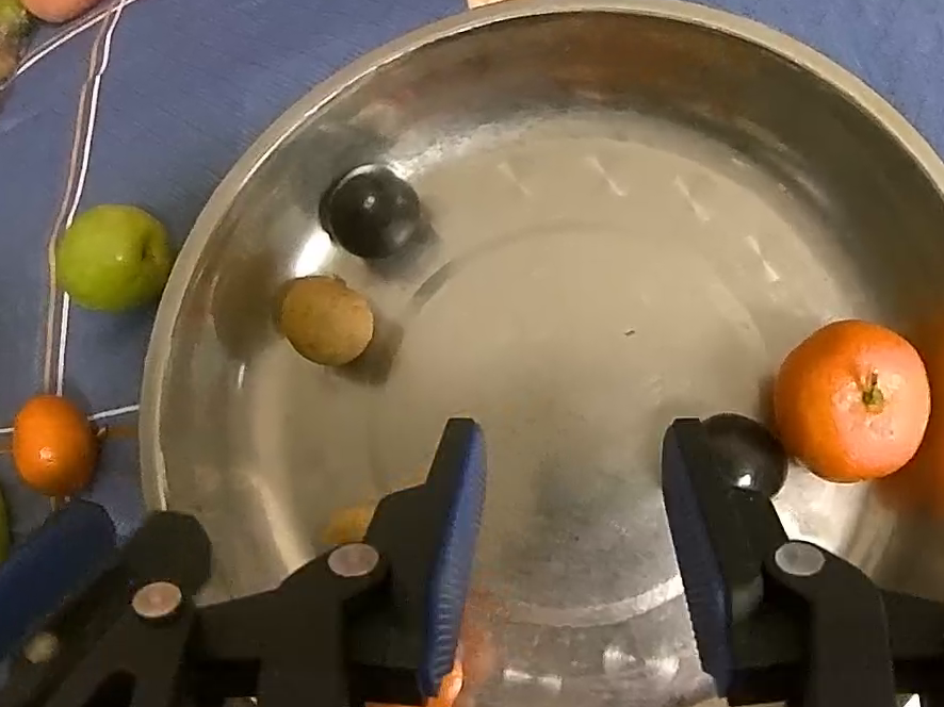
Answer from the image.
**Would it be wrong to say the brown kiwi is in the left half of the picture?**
no

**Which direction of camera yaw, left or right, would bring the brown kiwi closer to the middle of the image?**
left

